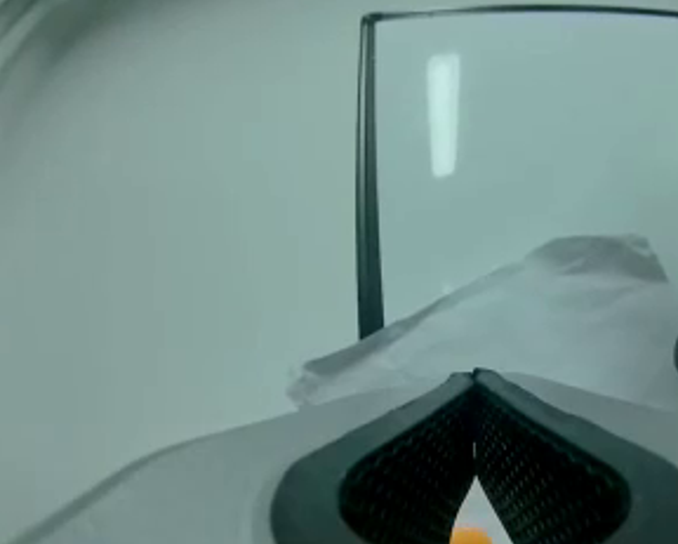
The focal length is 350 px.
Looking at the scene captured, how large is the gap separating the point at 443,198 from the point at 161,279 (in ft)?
1.965

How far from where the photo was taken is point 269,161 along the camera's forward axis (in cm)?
83.8

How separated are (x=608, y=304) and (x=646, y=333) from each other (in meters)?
0.037

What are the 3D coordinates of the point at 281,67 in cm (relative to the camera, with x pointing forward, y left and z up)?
(96.3, 19.8, 58.1)

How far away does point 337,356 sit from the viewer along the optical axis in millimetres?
262

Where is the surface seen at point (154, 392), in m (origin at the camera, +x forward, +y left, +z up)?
(0.606, 0.310, -0.201)

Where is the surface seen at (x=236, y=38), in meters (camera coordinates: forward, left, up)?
(1.086, 0.394, 0.757)

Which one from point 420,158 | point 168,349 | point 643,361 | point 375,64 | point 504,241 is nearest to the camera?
point 643,361

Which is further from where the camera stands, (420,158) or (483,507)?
(420,158)

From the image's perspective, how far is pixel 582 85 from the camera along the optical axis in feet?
0.961

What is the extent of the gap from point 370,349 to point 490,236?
0.427 feet

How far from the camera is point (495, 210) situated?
0.277 meters

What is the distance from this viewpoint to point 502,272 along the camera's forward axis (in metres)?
0.249

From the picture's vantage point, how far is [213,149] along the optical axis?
0.904 m

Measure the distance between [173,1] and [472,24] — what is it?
1.646 meters

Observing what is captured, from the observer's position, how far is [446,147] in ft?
1.028

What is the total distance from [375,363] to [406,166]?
0.178 m

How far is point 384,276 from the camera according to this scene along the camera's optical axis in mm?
289

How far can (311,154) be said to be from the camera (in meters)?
0.810

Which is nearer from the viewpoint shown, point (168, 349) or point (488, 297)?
point (488, 297)

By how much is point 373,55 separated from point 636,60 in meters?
0.347

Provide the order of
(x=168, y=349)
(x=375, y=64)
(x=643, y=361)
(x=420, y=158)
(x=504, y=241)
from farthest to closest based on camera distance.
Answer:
(x=168, y=349) > (x=375, y=64) > (x=420, y=158) > (x=504, y=241) > (x=643, y=361)

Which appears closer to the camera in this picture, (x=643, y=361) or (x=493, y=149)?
(x=643, y=361)
